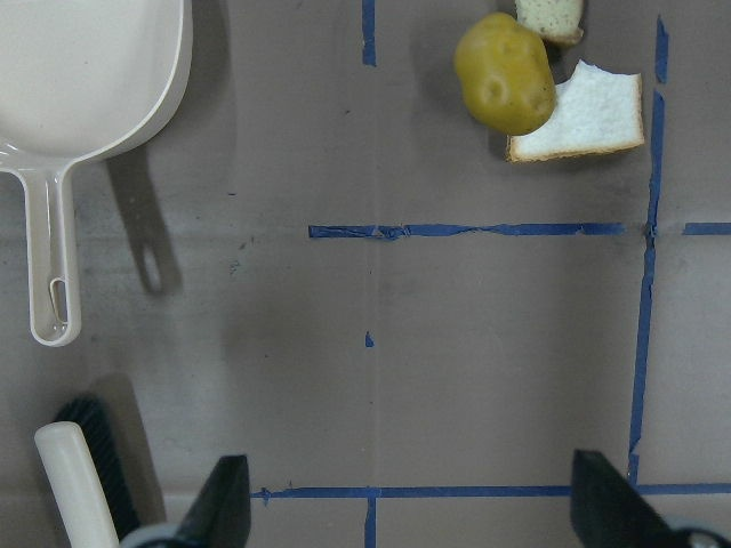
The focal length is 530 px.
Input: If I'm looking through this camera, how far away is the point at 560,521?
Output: The depth of the point at 560,521 is 49 cm.
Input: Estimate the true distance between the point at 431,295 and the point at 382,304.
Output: Measured in 3D, the distance from the point at 431,295 to the point at 382,304 is 4 cm.
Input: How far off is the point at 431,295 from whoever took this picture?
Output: The point at 431,295 lies at roughly 46 cm from the camera.
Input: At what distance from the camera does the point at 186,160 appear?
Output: From the lens, the point at 186,160 is about 44 cm away.
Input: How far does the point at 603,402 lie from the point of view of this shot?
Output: In this image, the depth of the point at 603,402 is roughly 47 cm.
